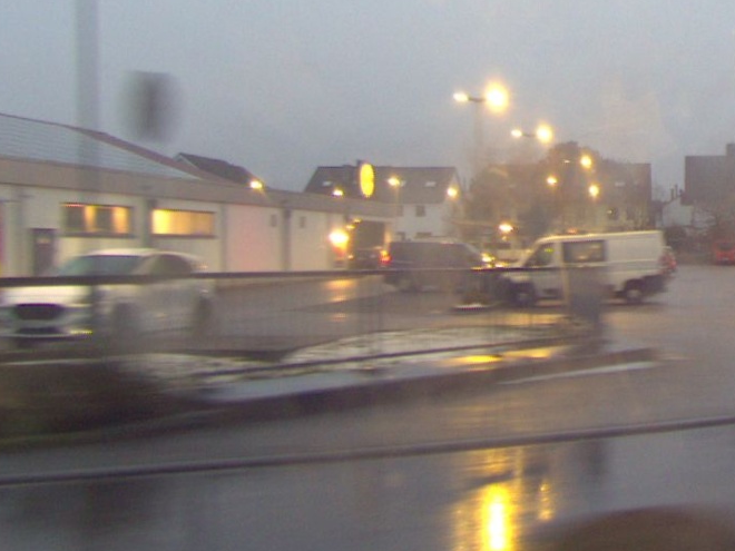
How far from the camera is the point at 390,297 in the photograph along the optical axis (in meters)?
11.9

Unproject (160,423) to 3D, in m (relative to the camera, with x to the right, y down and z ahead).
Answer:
(-1.56, 1.13, 9.52)

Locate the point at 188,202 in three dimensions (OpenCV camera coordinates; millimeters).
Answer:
(-6282, -2651, 43673)

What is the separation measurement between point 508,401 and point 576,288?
7.09 m

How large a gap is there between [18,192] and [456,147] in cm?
1273

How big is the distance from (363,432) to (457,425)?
0.77 metres

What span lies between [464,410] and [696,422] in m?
2.08

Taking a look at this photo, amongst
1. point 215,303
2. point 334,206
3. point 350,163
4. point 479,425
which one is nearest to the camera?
point 479,425

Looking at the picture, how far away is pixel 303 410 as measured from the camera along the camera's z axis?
10.1 meters

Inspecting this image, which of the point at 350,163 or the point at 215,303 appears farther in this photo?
the point at 350,163

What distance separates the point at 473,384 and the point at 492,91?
2350 centimetres

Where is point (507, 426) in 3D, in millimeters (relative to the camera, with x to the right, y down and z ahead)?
(1178, 1232, 9317)

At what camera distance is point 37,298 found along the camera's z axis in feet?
62.4

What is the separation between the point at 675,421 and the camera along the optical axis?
9422 mm

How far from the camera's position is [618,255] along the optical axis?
33289 millimetres

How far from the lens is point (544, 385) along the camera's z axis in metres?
11.2

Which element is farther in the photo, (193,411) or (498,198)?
(498,198)

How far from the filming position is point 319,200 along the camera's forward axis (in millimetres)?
57146

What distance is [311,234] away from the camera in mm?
55794

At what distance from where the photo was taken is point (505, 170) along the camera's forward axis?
1430 inches

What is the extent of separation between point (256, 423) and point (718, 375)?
17.4 feet

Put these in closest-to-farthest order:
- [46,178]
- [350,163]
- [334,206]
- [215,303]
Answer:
[215,303] < [46,178] < [334,206] < [350,163]
